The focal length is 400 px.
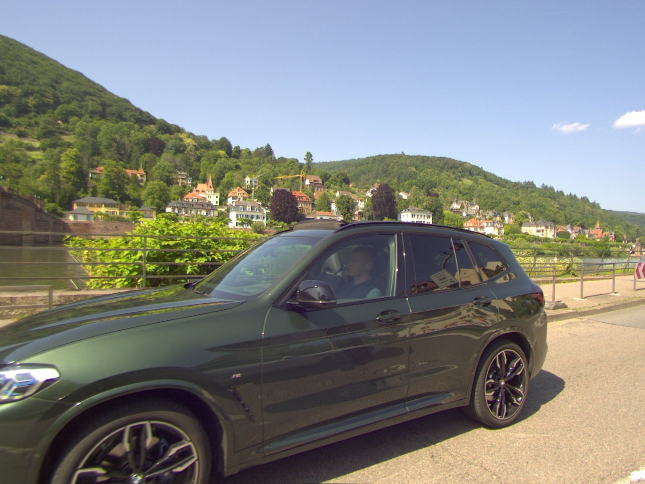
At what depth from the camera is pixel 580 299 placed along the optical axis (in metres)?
9.72

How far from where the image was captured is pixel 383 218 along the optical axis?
3490mm

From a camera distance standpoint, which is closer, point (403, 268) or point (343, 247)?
point (343, 247)

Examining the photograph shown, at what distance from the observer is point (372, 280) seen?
322cm

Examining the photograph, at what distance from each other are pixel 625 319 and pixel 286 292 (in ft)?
28.1

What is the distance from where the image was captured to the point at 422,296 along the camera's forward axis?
2941 mm

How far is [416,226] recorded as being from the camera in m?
3.20

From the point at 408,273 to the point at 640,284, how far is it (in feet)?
44.5

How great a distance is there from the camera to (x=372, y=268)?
3.32m

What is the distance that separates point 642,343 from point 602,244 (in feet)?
45.4

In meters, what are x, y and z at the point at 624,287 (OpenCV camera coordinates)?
(9.12, 1.31, 11.85)

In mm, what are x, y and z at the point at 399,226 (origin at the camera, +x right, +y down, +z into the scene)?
(609, -121, 3134)

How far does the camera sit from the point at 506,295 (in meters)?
3.40

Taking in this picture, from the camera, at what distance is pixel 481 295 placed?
10.7 ft

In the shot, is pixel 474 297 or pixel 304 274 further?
pixel 474 297

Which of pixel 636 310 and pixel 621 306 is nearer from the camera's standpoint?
pixel 636 310

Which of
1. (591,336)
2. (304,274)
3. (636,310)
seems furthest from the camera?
(636,310)

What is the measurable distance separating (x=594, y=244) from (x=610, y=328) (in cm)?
1223

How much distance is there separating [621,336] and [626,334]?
24 cm

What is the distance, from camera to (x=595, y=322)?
7.84m

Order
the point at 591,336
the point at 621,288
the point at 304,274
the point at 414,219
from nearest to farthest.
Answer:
the point at 304,274
the point at 414,219
the point at 591,336
the point at 621,288

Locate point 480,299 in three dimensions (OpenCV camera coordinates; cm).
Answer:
(132, 46, 329)

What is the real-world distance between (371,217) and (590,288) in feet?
35.9
